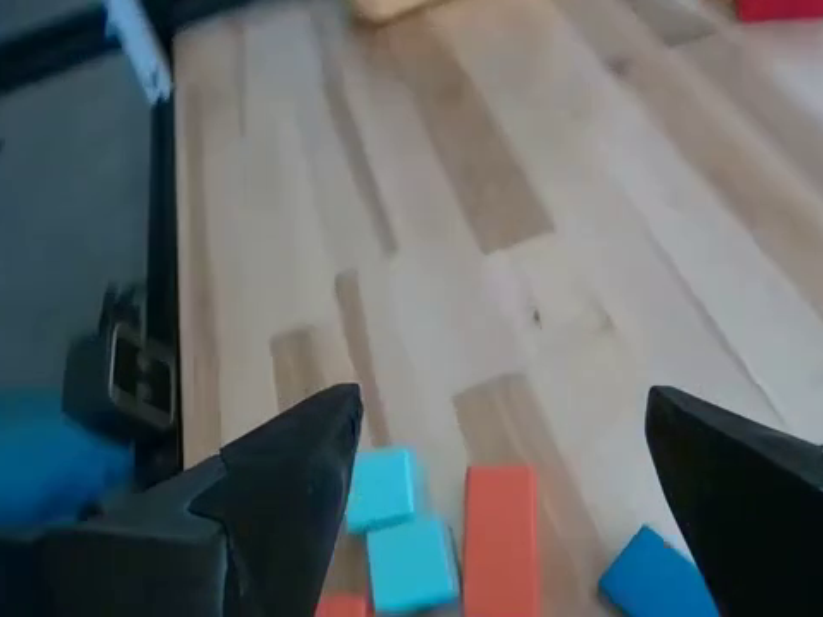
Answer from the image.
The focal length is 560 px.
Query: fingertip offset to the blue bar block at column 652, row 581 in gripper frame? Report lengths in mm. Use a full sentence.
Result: The fingertips need to go 64 mm right, 110 mm down and 60 mm forward.
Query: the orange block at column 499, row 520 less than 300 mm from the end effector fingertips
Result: Yes
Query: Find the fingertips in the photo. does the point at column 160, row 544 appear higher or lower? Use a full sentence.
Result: In the photo, the point at column 160, row 544 appears lower than the fingertips.
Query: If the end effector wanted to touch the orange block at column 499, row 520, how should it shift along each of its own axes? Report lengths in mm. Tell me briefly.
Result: You'd move 9 mm right, 102 mm down and 84 mm forward.
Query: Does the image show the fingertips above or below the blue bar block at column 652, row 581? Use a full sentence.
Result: The fingertips appear above the blue bar block at column 652, row 581 in the image.
